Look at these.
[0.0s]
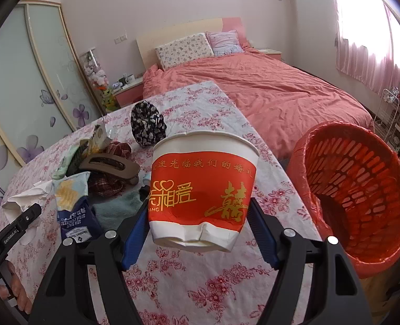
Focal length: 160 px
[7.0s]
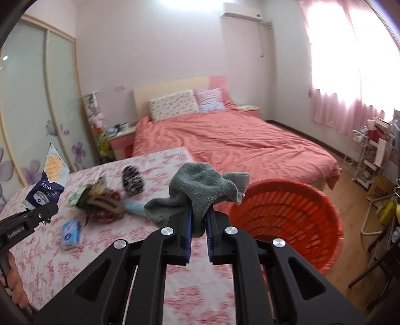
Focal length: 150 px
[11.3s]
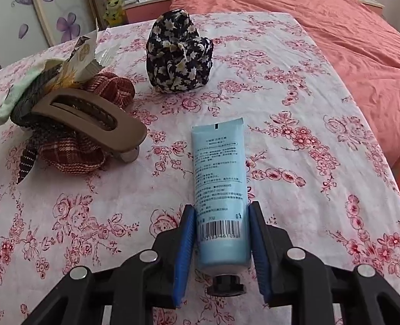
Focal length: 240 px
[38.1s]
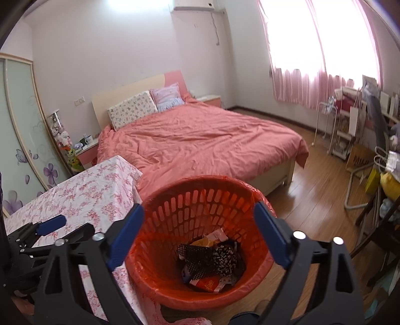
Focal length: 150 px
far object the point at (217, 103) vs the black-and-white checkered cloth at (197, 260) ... point at (217, 103)
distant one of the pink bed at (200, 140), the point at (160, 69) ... point at (160, 69)
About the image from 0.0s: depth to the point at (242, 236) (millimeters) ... 138
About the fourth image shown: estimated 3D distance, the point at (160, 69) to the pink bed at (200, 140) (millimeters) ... 1757
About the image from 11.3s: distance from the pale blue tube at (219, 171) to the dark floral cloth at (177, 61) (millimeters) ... 100
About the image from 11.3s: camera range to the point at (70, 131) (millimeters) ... 146
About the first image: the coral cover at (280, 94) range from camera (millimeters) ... 809
